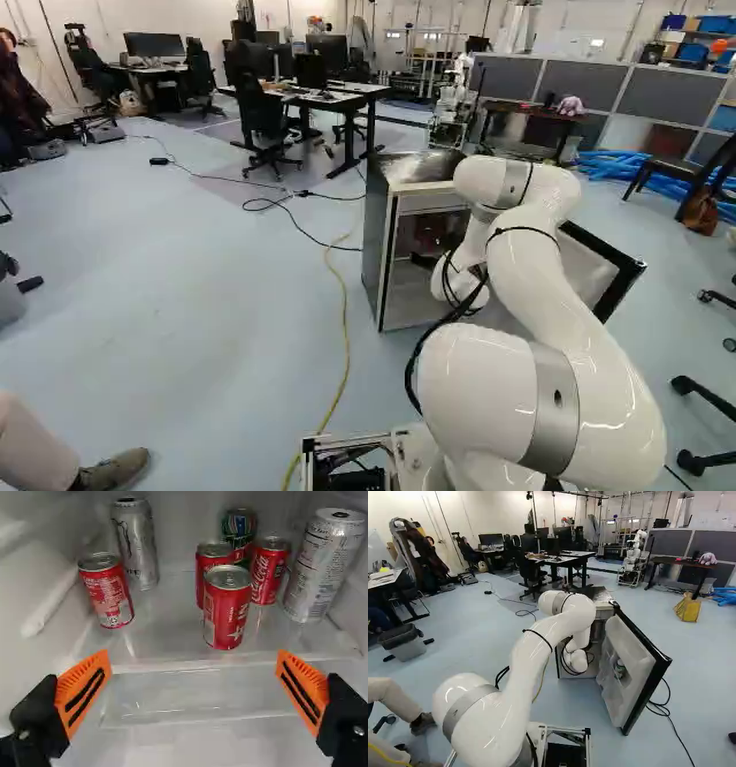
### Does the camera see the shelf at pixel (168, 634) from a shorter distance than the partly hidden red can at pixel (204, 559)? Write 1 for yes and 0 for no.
0

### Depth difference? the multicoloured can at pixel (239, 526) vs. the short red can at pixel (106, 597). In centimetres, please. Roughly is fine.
7 cm

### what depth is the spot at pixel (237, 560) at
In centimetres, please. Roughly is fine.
39 cm

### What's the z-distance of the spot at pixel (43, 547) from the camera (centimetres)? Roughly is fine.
24 cm

